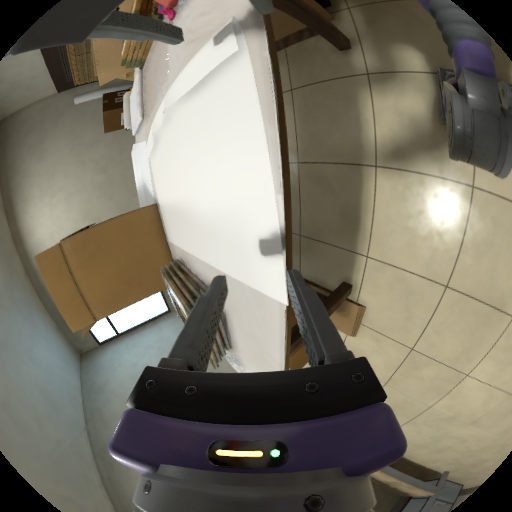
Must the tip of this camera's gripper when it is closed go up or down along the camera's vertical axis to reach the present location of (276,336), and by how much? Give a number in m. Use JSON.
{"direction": "down", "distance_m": 0.090}

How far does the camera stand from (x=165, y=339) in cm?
283.5

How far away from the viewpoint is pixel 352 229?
66.0cm

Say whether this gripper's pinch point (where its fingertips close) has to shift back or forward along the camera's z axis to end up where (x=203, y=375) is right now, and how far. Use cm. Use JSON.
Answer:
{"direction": "back", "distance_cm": 11.2}

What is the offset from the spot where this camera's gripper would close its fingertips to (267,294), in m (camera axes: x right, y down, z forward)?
(0.013, 0.024, 0.060)

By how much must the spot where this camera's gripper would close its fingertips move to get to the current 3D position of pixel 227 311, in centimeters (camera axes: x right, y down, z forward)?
(-5.8, 8.9, 20.7)

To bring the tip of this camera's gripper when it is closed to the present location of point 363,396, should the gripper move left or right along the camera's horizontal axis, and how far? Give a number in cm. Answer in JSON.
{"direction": "right", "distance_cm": 3.0}

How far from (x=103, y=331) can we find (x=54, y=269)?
134.11 inches

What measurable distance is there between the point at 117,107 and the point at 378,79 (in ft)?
7.150

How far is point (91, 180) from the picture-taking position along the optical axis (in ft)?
6.354

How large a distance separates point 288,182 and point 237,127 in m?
0.075

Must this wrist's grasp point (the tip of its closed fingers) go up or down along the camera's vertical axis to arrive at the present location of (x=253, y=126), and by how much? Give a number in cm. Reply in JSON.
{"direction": "up", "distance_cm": 13.6}

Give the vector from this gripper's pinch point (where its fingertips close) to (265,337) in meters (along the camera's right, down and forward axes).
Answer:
(0.014, 0.104, 0.116)

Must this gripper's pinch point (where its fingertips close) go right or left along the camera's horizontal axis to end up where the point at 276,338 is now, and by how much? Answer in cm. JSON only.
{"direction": "right", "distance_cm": 2.8}

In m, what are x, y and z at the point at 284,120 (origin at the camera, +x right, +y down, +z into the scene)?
(0.026, -0.123, 0.146)

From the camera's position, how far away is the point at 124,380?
79.66 inches

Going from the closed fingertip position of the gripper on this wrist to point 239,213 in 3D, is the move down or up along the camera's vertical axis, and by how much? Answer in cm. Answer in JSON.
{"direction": "up", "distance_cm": 6.9}

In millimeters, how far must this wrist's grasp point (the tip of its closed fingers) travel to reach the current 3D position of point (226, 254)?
118

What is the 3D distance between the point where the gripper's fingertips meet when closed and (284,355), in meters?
0.169

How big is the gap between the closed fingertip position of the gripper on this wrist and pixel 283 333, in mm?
117
